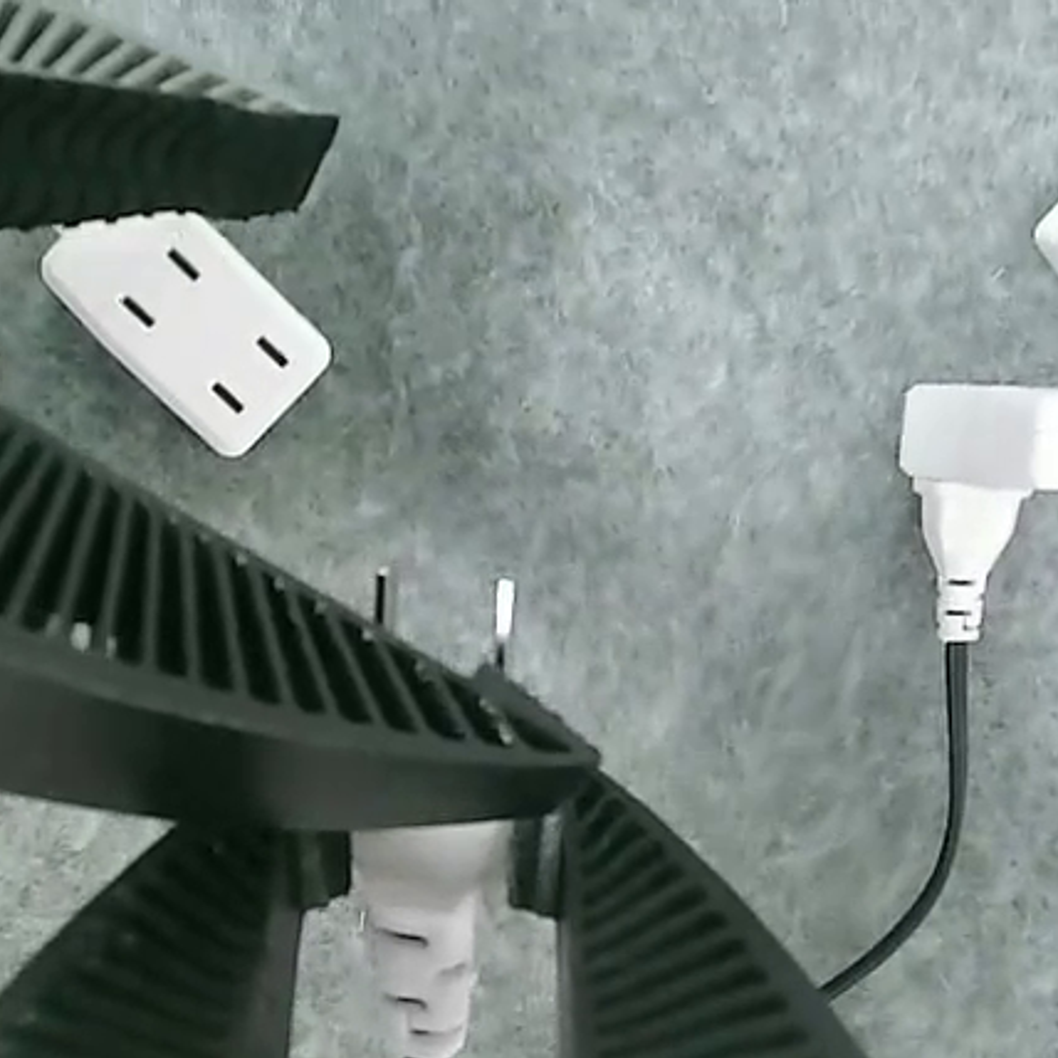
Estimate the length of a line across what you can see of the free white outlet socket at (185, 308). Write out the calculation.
Physical size ≈ 3.0 cm
Endpoints: (126, 368), (240, 255)
Apparent size = √((240 - 126)² + (368 - 255)²) = 161 px
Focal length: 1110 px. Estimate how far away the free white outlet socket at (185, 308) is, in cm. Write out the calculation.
Depth = focal length × physical size / apparent size = 1110 × 3.0 / 161 = 20.7 cm
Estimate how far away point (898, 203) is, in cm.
25.4
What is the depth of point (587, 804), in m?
0.118
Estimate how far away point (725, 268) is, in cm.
24.8
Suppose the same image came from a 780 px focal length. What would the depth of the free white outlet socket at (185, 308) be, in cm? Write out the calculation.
Depth = focal length × physical size / apparent size = 780 × 3.0 / 161 = 14.5 cm
